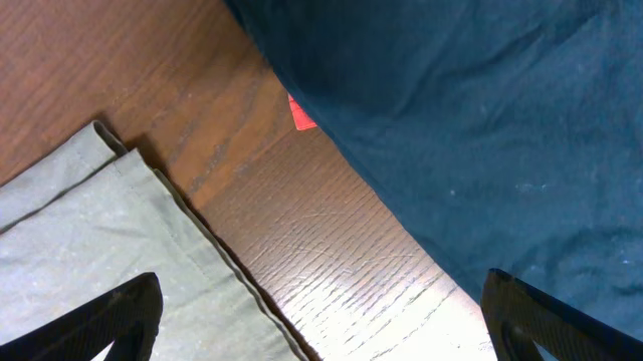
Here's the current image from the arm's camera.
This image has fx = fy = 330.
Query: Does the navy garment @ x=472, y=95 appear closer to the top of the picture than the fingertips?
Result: yes
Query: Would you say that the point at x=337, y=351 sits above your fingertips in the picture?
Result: no
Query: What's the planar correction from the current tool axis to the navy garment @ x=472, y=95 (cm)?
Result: 9.5 cm right, then 3.5 cm up
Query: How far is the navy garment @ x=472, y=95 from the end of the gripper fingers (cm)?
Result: 16.8 cm
